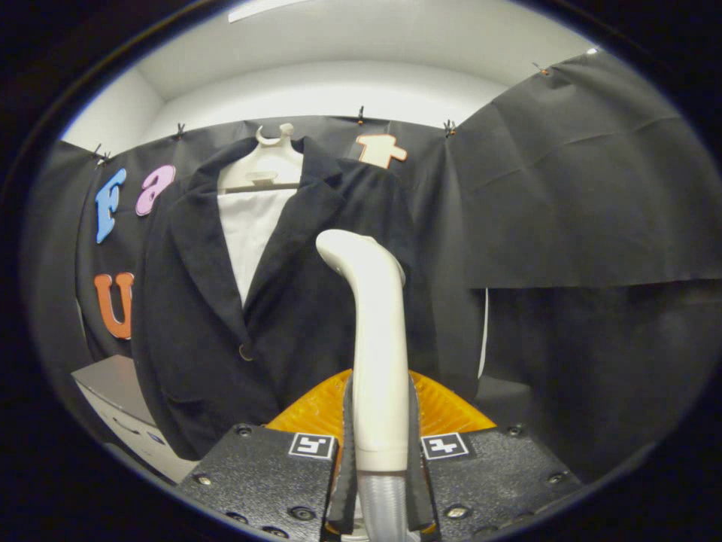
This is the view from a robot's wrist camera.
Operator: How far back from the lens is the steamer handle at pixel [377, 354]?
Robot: Roughly 11.3 cm.
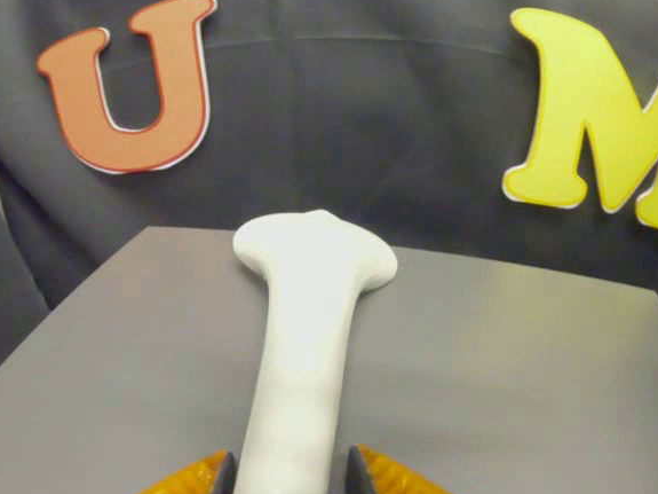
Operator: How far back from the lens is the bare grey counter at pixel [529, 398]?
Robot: Roughly 13.8 cm.
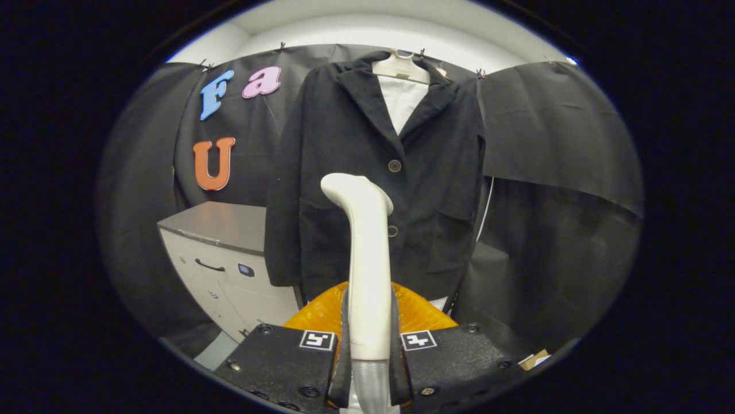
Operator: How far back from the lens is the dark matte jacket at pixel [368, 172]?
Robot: Roughly 30.9 cm.
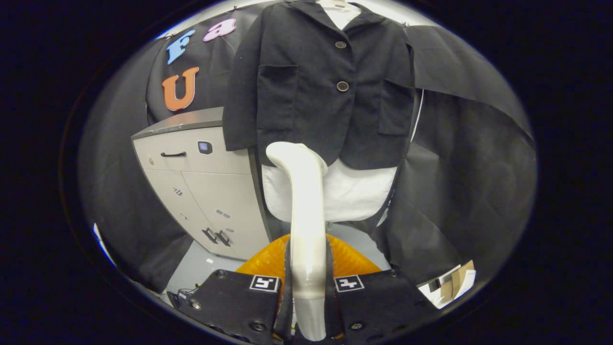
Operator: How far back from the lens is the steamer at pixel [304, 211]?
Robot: Roughly 12.6 cm.
